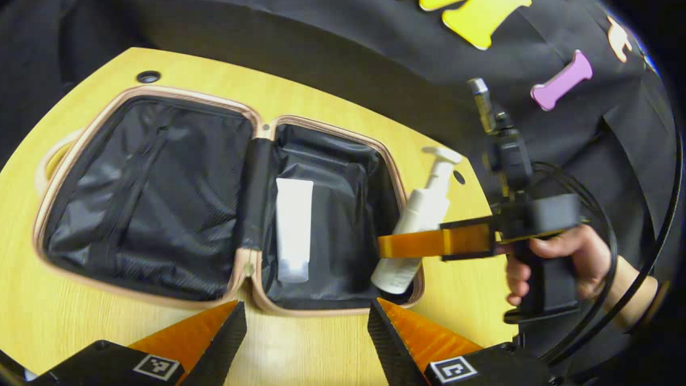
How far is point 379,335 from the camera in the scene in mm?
115

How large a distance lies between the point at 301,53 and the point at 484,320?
0.775 metres

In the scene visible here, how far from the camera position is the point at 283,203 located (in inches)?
13.10

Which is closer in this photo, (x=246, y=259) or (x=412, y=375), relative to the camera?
(x=412, y=375)

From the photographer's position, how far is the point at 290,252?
0.307 m

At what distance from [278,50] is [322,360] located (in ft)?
1.977

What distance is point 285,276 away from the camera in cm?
28.9

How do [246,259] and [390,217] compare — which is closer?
[246,259]

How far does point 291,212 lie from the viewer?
33.4 centimetres

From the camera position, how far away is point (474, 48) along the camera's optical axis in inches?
16.03

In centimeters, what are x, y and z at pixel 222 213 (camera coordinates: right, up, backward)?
(-13.3, -2.6, -25.9)

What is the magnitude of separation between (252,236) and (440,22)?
53.2cm

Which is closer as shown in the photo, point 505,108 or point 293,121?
point 293,121

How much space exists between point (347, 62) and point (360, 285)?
47.1 centimetres

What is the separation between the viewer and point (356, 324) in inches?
12.01

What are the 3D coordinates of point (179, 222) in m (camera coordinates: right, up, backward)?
(-0.169, -0.034, -0.224)

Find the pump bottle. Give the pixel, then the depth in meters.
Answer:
[414, 228], 0.260 meters

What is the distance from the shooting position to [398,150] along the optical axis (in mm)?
601
